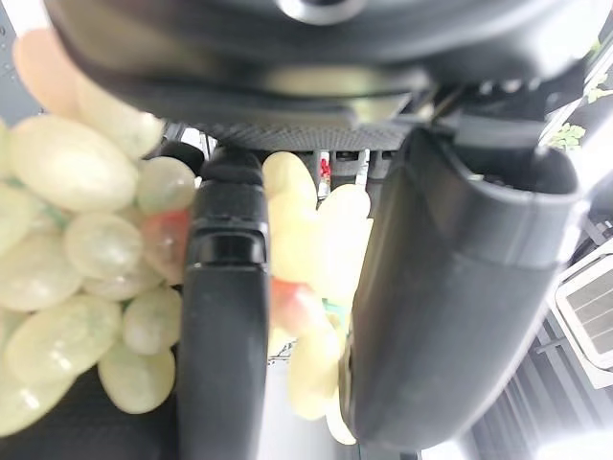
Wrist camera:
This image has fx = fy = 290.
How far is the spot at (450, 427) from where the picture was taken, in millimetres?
About 78 mm

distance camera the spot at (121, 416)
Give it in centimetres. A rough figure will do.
About 11 cm

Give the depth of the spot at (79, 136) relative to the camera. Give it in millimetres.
About 78 mm

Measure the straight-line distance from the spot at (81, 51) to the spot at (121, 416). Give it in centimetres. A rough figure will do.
About 12 cm

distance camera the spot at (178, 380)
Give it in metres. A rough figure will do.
About 0.09 m

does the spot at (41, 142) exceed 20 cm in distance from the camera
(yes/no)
No

